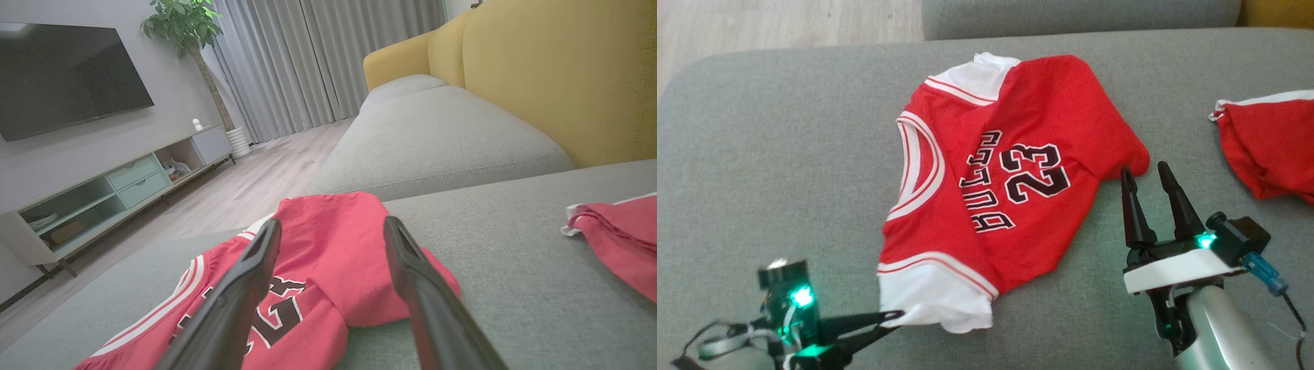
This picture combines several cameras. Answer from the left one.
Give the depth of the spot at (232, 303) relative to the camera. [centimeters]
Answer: Around 6.9 cm.
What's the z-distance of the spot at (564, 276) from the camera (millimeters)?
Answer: 180 mm, roughly.
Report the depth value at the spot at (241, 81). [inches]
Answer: The depth is 141.6 in.
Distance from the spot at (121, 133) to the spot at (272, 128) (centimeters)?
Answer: Best guess: 198.7 cm.
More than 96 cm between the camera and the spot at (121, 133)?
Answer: yep
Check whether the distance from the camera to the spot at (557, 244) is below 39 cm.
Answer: yep
